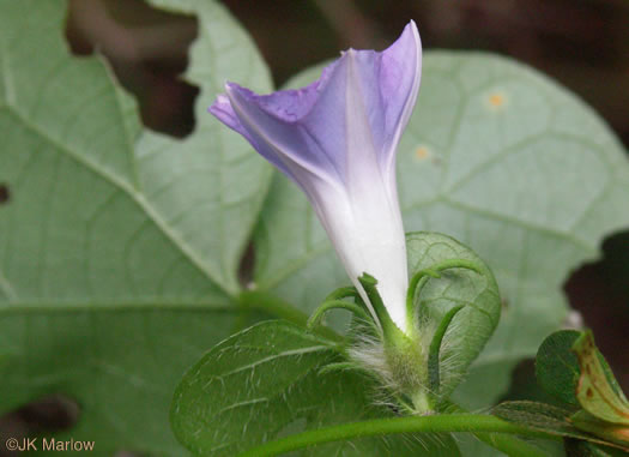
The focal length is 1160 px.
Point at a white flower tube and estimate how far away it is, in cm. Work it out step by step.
Position in the image: (344, 154)
Edge pixels: (322, 72), (401, 329)
Apparent size = sqrt((401 - 322)^2 + (329 - 72)^2) = 269 px
Real size ≈ 3.2 cm
Distance = focal length * real size / apparent size = 1160 * 3.2 / 269 = 13.8 cm
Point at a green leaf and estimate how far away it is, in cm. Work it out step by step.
Position in the image: (451, 299)
Edge pixels: (440, 234), (464, 376)
Apparent size = sqrt((464 - 440)^2 + (376 - 234)^2) = 144 px
Real size ≈ 1.8 cm
Distance = focal length * real size / apparent size = 1160 * 1.8 / 144 = 14.5 cm
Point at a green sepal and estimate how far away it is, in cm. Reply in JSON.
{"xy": [436, 352], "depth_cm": 13.4}
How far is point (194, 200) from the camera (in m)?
0.212
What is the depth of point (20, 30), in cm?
20.8
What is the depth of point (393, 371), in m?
0.136
